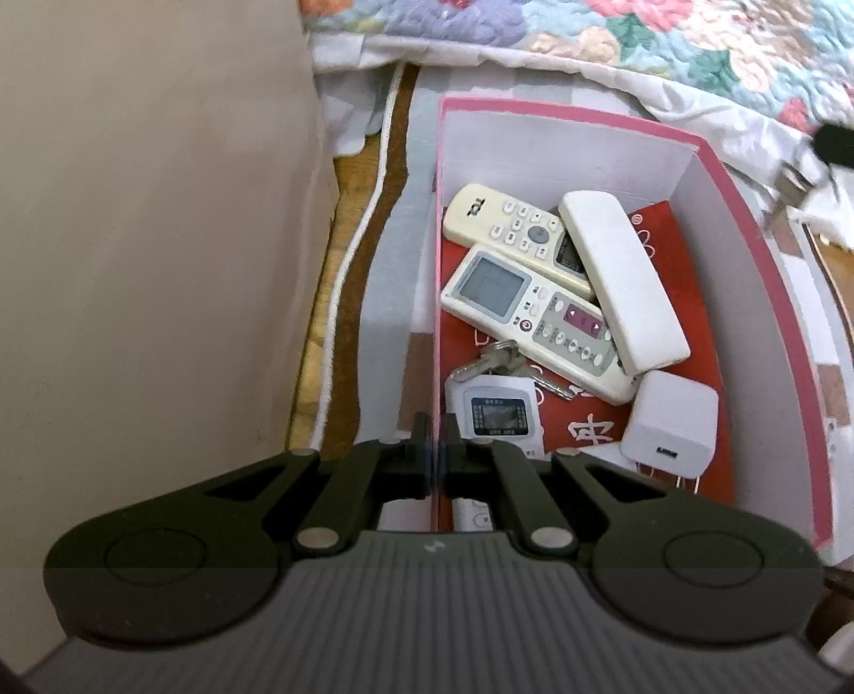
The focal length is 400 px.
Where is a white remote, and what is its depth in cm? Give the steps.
Position in the image: (529, 235)
Edges: (450, 205), (579, 261)
Size in the image = sqrt((579 - 450)**2 + (261 - 205)**2) = 141 px
Physical size ~ 10.1 cm
Distance = focal length * physical size / size in the image = 400 * 10.1 / 141 = 28.7 cm
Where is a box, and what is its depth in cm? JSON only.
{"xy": [529, 150], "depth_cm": 25.7}
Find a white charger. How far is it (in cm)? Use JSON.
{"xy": [671, 430], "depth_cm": 17.9}
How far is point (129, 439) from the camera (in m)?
0.099
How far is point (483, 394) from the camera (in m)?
0.219
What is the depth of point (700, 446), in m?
0.171
